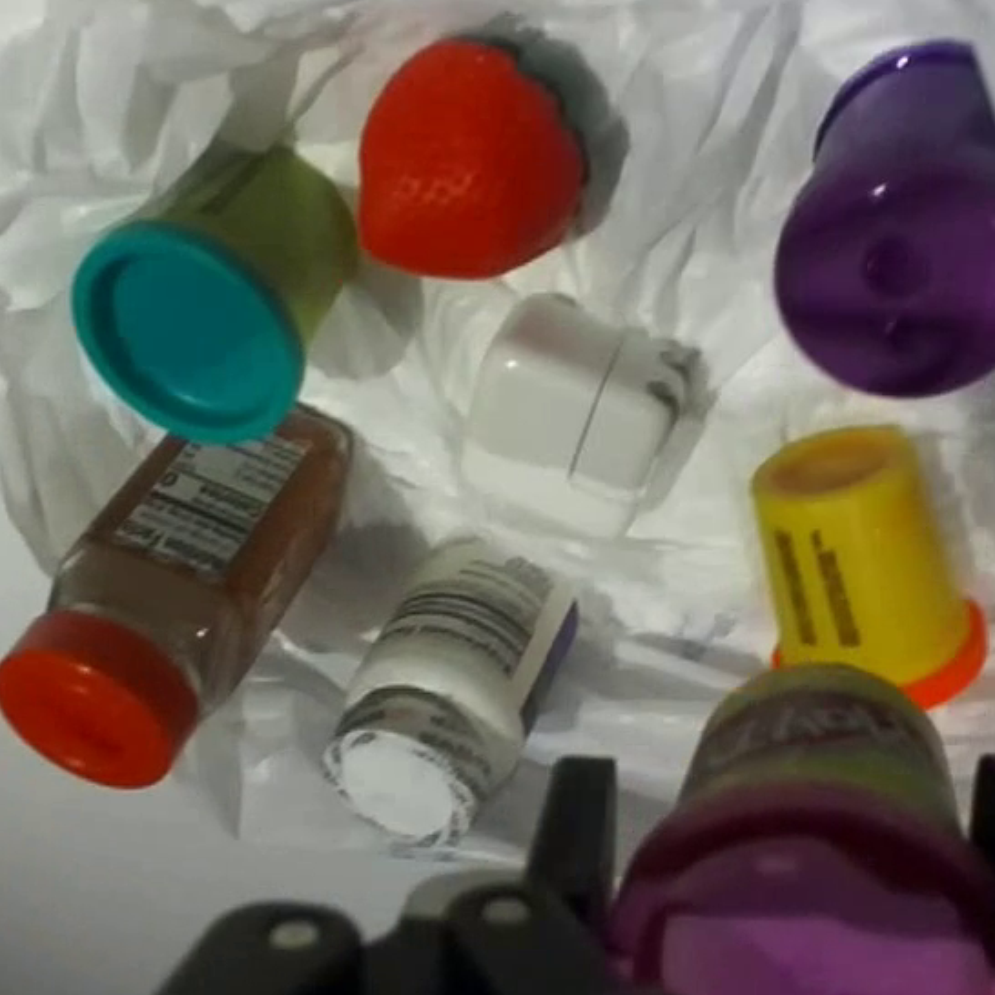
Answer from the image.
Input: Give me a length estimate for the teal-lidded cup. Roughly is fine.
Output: 7 centimetres
